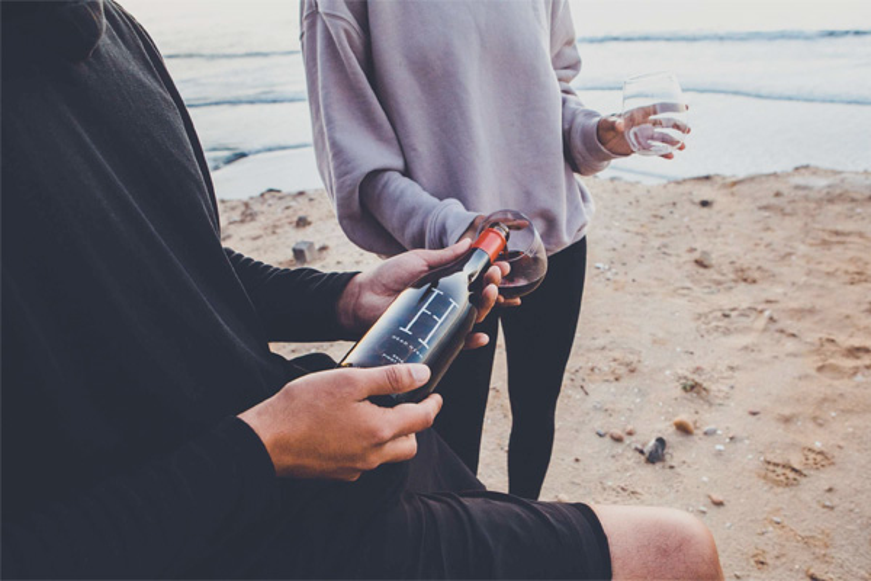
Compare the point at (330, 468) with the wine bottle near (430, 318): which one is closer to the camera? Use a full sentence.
Checking the point at (330, 468) against the wine bottle near (430, 318), the one with less depth is the point at (330, 468).
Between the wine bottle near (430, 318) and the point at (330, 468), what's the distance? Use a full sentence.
The point at (330, 468) lies at a distance from the wine bottle near (430, 318) of about 0.174 metres.
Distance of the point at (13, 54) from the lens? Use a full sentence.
The depth of the point at (13, 54) is 0.542 metres.
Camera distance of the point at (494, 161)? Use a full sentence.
Judging by eye, the point at (494, 161) is 0.929 metres from the camera.
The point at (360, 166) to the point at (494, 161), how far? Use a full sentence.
Measured in 3D, the distance from the point at (360, 166) to the point at (494, 161) is 0.178 metres.
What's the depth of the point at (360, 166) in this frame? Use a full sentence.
The point at (360, 166) is at a depth of 0.858 metres.
